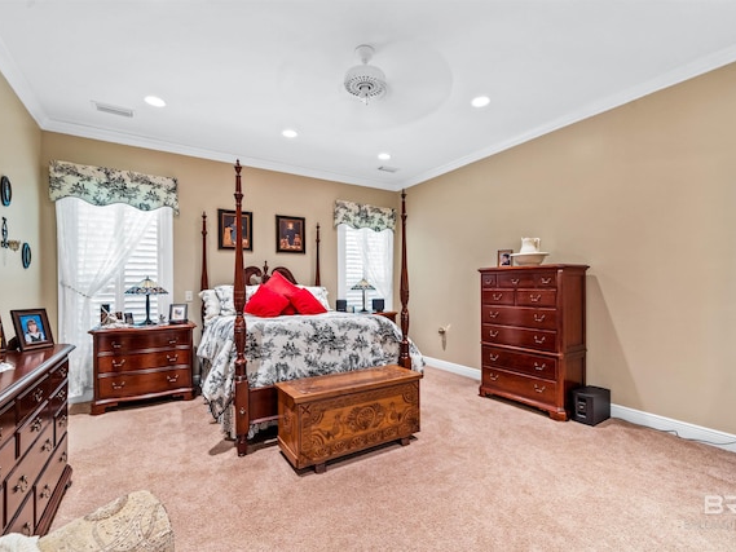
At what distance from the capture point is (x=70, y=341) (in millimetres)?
3814

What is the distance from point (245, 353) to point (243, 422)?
479mm

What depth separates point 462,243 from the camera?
488 centimetres

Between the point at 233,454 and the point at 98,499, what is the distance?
0.78 m

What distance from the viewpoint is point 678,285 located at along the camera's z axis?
289cm

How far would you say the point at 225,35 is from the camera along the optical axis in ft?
8.13

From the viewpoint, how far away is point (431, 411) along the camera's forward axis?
3.50m

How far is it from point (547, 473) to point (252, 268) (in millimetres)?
3754

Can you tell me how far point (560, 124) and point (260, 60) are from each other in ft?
9.32

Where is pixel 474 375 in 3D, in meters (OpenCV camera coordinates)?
(1.31, 1.23, 4.65)

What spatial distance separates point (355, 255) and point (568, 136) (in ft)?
10.2

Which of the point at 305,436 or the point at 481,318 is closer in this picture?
the point at 305,436

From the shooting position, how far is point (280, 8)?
2.23m

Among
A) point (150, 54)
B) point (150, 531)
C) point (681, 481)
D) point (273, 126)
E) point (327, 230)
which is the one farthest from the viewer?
point (327, 230)

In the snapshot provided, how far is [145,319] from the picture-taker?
402 cm

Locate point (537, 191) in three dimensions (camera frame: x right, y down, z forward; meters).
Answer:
(1.78, -0.88, 3.94)

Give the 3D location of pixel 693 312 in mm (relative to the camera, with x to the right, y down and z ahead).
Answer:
(2470, 275, 2810)

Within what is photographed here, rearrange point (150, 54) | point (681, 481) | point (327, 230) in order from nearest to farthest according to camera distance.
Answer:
1. point (681, 481)
2. point (150, 54)
3. point (327, 230)

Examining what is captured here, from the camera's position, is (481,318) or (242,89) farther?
(481,318)

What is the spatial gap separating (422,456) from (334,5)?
2908 millimetres

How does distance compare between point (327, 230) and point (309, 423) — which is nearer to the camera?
point (309, 423)

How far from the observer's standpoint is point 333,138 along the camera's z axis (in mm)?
4198

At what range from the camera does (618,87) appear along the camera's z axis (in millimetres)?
3098
